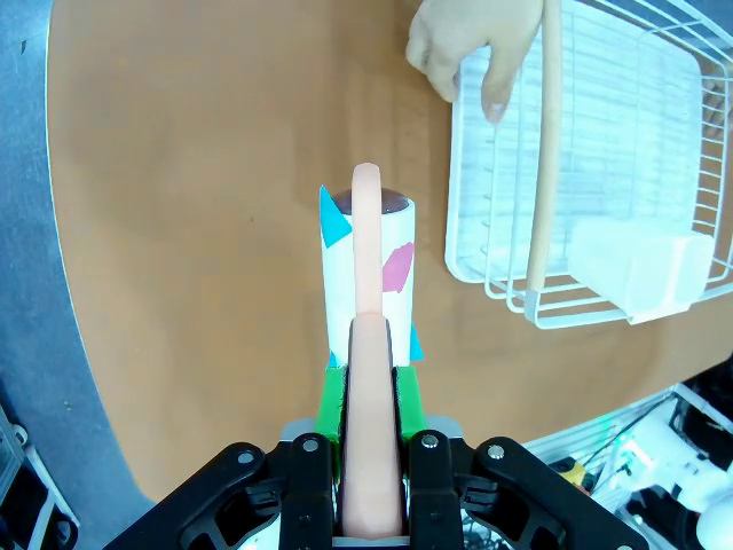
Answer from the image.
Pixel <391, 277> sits 0.173 m from the camera.
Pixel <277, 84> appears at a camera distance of 0.323 m.
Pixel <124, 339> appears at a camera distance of 0.355 m.
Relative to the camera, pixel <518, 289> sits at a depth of 0.447 m.
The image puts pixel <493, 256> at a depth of 0.426 m.
